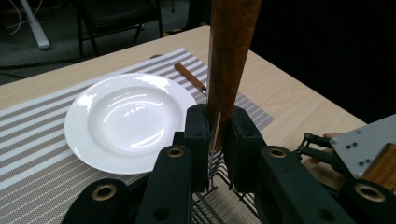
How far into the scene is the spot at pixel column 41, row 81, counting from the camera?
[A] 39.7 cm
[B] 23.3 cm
A

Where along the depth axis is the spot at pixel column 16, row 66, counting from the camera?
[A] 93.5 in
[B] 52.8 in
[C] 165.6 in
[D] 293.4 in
B

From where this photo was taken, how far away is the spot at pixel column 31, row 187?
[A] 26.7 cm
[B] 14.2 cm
A

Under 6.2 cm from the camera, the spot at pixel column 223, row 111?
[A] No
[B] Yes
A

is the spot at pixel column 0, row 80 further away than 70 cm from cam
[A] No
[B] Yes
B

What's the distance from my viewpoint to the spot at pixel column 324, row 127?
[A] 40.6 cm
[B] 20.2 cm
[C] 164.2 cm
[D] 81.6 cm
A

